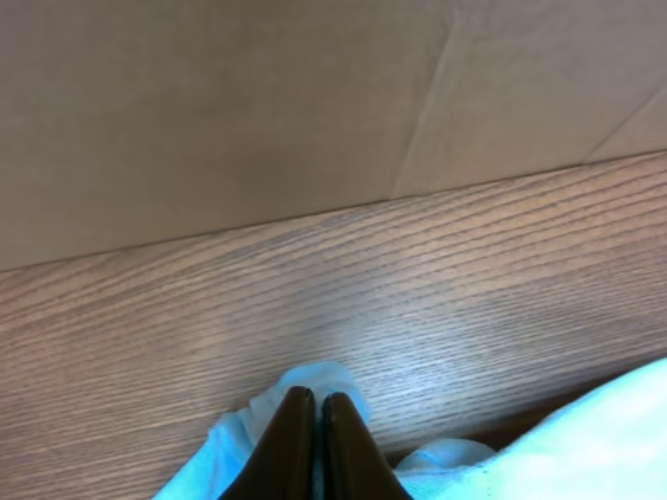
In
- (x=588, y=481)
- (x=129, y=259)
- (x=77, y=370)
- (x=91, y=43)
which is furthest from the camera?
(x=129, y=259)

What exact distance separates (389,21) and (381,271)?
17.7 cm

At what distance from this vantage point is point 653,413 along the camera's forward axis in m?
0.277

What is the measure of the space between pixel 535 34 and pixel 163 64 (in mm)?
146

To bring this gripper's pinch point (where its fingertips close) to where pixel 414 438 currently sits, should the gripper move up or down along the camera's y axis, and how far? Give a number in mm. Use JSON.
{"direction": "down", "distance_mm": 79}

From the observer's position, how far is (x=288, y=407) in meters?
0.082

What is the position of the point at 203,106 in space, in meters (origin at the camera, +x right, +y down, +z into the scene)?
(-0.054, -0.059, 0.184)

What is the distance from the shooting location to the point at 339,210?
325 mm

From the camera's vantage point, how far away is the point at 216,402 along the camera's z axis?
27.9cm

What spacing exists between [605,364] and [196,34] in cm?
29.5

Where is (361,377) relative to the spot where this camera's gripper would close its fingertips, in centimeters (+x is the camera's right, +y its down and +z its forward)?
(2.1, 4.6, 18.9)

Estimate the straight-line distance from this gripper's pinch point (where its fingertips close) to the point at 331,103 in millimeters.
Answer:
145

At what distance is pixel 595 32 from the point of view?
0.191 meters

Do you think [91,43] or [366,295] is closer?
[91,43]

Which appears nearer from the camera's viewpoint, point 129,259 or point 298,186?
point 298,186

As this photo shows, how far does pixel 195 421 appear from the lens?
275mm

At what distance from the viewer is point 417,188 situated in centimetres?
31.3

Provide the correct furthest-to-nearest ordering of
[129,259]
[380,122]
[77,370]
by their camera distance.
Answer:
[129,259]
[77,370]
[380,122]

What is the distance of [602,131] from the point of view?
0.285 m

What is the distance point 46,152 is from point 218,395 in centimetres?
16.9

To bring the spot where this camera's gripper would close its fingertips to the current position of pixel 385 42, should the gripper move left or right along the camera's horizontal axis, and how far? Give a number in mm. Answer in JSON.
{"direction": "right", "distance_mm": 23}

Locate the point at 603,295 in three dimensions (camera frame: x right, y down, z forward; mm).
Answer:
(179, 30, 303)

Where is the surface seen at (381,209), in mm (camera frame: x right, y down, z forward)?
(34, -29, 325)

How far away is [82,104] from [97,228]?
12.0cm

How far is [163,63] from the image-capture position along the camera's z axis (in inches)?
6.20

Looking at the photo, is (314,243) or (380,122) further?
(314,243)

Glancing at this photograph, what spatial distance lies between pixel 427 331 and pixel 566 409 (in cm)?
9.3
